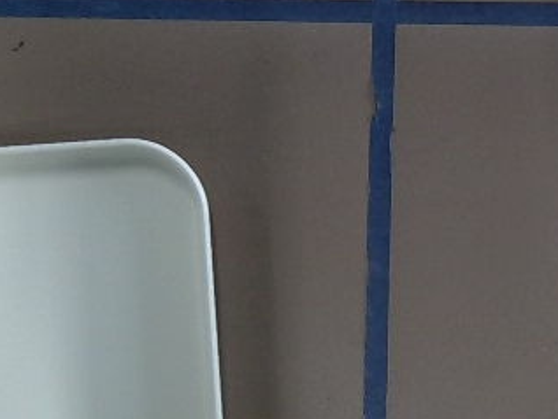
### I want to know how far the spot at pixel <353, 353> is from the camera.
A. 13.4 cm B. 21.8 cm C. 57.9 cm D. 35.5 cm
D

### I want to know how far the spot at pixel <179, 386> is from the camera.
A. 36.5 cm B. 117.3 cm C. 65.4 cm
A

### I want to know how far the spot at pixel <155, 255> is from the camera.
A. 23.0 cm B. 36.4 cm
B

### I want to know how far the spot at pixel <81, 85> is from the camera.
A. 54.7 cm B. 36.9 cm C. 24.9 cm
B

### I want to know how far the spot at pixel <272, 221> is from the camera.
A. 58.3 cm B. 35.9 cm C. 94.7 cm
B

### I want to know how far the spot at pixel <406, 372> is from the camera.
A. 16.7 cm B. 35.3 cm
B

